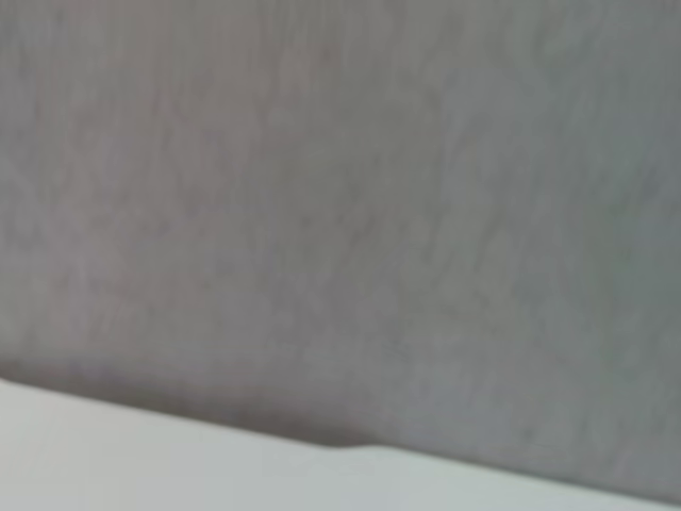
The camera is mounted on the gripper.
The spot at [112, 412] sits 57.1 cm from the camera.
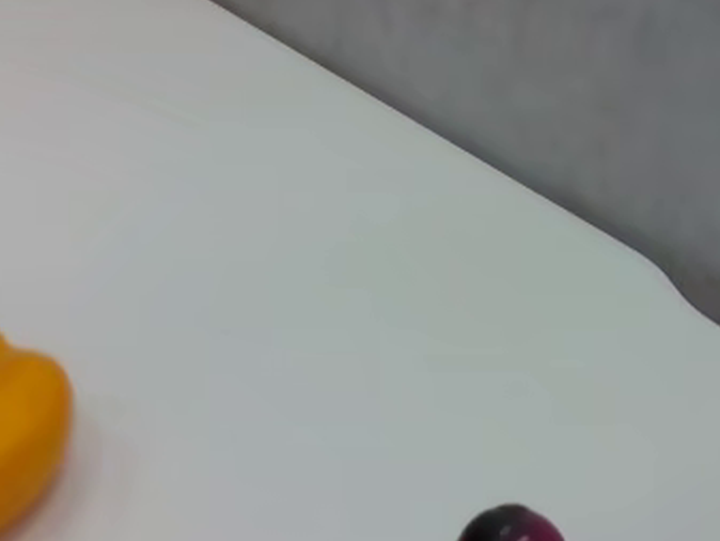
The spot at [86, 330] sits 46.6 cm from the camera.
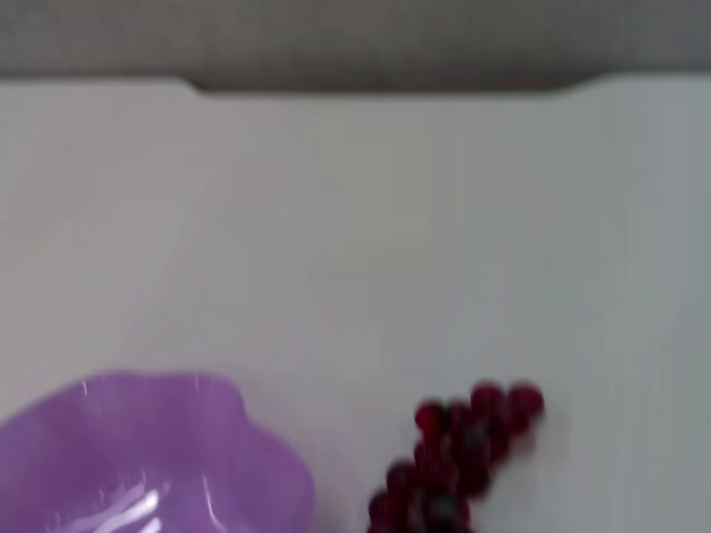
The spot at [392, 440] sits 35.4 cm from the camera.
